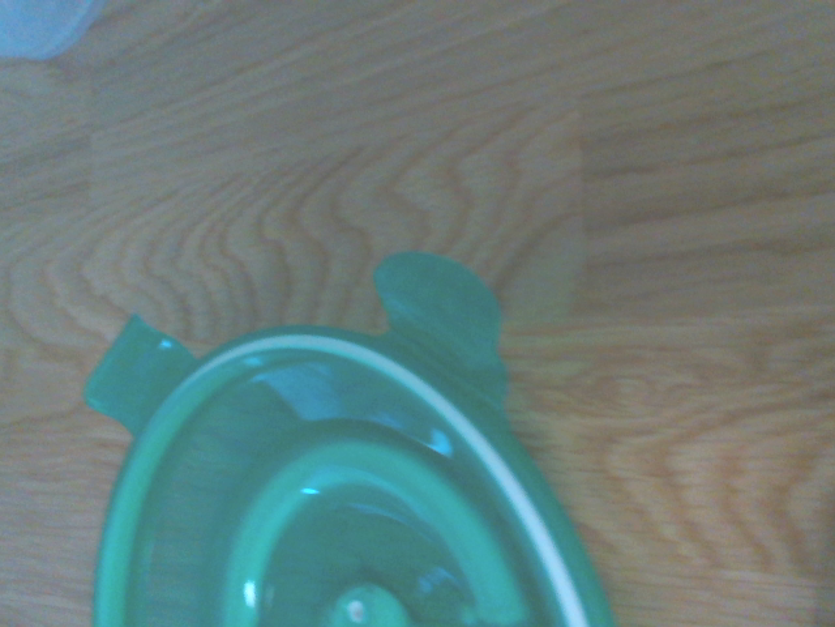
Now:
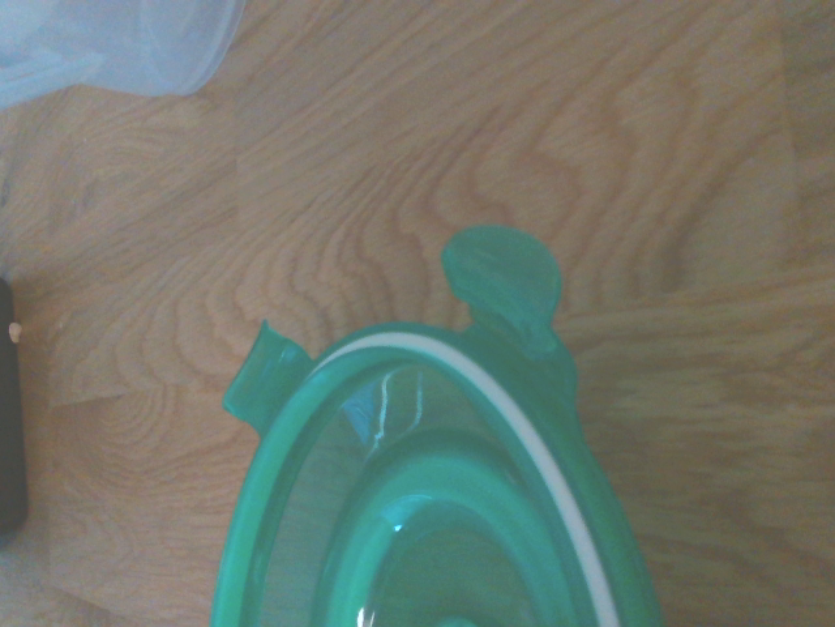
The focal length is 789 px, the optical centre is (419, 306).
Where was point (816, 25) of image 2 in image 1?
[609, 142]
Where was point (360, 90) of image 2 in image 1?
[232, 101]
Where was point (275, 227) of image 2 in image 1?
[133, 211]
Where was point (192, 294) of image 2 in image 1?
[31, 261]
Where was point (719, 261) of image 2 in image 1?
[527, 304]
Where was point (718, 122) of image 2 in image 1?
[535, 198]
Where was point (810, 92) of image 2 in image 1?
[600, 190]
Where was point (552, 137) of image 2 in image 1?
[407, 183]
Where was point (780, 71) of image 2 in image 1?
[581, 170]
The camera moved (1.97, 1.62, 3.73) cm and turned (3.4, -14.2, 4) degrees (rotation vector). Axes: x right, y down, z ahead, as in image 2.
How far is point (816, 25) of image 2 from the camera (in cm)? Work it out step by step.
Same point in image 1: (609, 142)
Lens distortion: small
Without the rotation = (609, 142) rotated by (-3.4, 14.2, -4) degrees = (818, 156)
Disparity in y = 156 − 25 = 131 px
Pixels from centre = 156 − 306 = -150 px
Depth = (focal length × move down − pixels from centre × move ahead) ÷ disparity = (789 × 1.62 − (-150) × 3.73) ÷ 131 = (1278.18 − (-559.5)) ÷ 131 = 1837.68 ÷ 131 = 14.0 cm
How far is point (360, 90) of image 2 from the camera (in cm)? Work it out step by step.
Same point in image 1: (232, 101)
Lens distortion: small
Without the rotation = (232, 101) rotated by (-3.4, 14.2, -4) degrees = (420, 162)
Disparity in y = 162 − 90 = 72 px
Pixels from centre = 162 − 306 = -144 px
Depth = (focal length × move down − pixels from centre × move ahead) ÷ disparity = (789 × 1.62 − (-144) × 3.73) ÷ 72 = (1278.18 − (-537.12)) ÷ 72 = 1815.3 ÷ 72 = 25.2 cm
